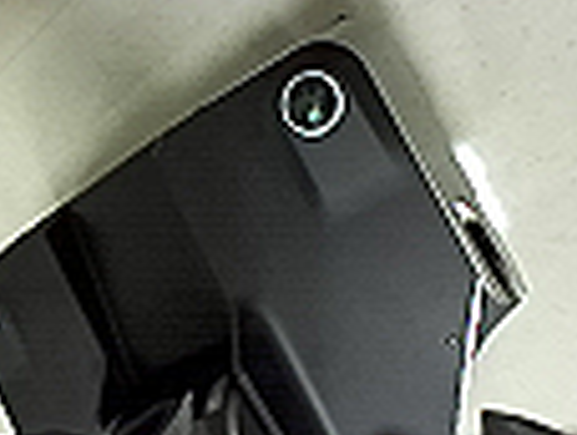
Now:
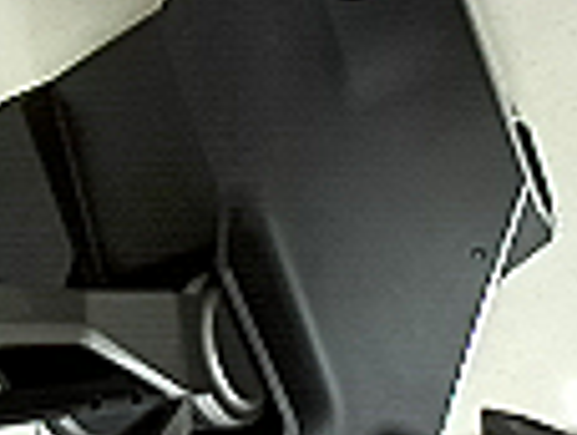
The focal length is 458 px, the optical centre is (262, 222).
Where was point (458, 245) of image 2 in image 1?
[433, 332]
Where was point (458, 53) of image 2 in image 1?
[407, 174]
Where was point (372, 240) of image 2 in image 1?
[361, 331]
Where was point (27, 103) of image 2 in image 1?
[50, 229]
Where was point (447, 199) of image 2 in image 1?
[419, 293]
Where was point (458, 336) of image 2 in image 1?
[448, 402]
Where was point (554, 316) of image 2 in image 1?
[546, 347]
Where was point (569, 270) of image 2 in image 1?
[552, 305]
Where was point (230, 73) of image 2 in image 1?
[222, 201]
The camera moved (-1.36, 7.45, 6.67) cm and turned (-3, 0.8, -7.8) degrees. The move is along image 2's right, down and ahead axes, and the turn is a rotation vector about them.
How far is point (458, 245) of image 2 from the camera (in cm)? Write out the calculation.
Match in image 1: (433, 332)
Lens distortion: small
With the camera's turn undone = (433, 332) rotated by (3, -0.8, 7.8) degrees = (409, 328)
Parallax in y = 328 - 245 = 83 px
Pixels from centre = 328 - 222 = 106 px
Depth = (focal length × move down - pixels from centre × move ahead) / parallax = (458 × 7.45 - 106 × 6.67) / 83 = (3412.1 - 707.02) / 83 = 2705.08 / 83 = 32.6 cm
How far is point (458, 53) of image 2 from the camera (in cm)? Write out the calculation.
Match in image 1: (407, 174)
Lens distortion: small
With the camera's turn undone = (407, 174) rotated by (3, -0.8, 7.8) degrees = (408, 170)
Parallax in y = 170 - 53 = 117 px
Pixels from centre = 170 - 222 = -52 px
Depth = (focal length × move down - pixels from centre × move ahead) / parallax = (458 × 7.45 - (-52) × 6.67) / 117 = (3412.1 - (-346.84)) / 117 = 3758.94 / 117 = 32.1 cm
